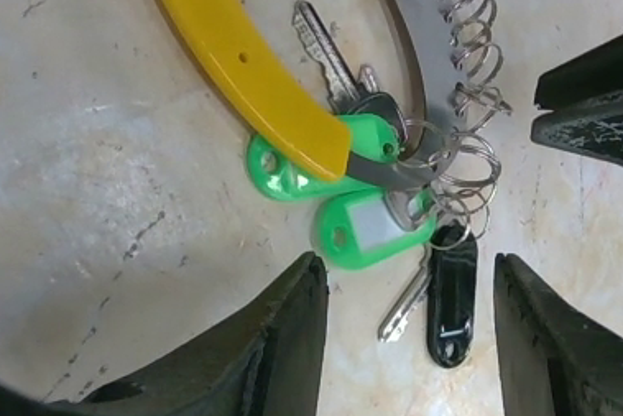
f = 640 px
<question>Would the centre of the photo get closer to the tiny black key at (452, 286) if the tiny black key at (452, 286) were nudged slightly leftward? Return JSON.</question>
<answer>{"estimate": "yes"}</answer>
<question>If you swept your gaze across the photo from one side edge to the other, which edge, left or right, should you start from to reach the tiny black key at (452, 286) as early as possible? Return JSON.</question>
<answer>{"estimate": "right"}</answer>
